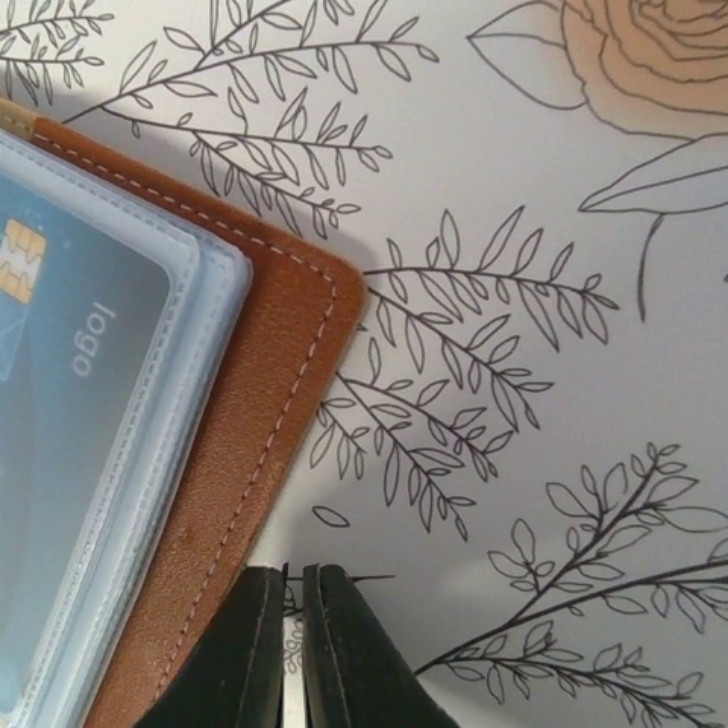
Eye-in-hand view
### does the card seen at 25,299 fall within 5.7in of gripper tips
yes

